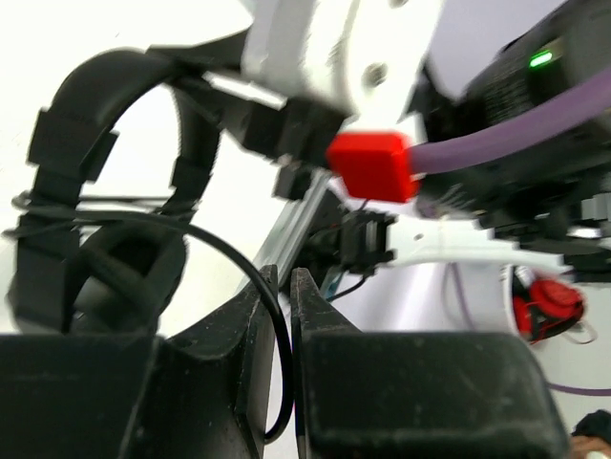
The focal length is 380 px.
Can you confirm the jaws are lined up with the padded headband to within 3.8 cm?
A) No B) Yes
A
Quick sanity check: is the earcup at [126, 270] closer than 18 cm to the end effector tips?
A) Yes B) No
A
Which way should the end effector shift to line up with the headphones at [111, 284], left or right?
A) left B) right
A
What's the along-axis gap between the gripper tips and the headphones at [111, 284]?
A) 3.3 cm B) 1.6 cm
B
